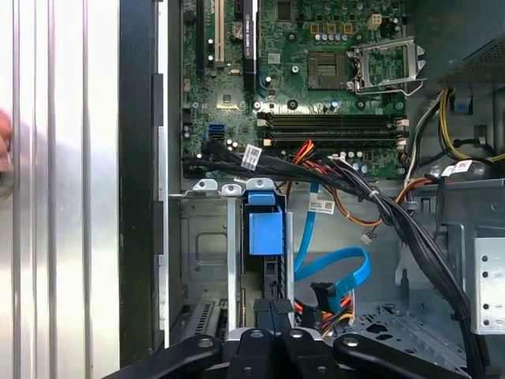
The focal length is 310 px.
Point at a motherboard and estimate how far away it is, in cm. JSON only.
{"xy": [316, 88], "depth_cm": 33.9}
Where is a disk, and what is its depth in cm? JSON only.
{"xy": [266, 230], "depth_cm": 19.6}
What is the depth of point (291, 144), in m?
0.321
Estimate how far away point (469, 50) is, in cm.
25.6
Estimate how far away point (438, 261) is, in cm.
24.0
